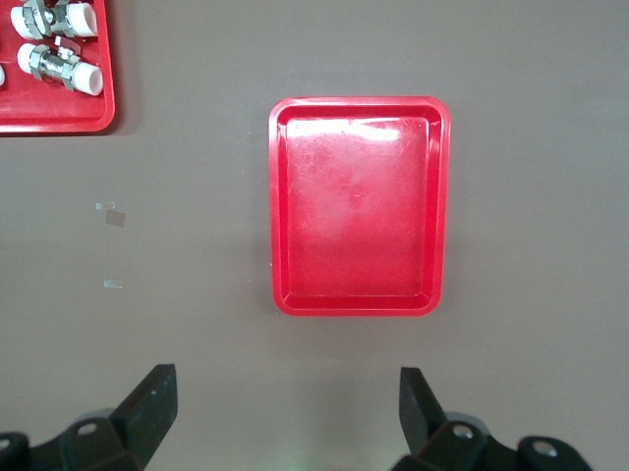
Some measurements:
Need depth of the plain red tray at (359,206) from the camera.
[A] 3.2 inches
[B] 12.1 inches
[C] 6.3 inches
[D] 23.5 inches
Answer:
[D]
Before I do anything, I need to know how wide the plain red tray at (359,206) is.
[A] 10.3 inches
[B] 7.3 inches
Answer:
[A]
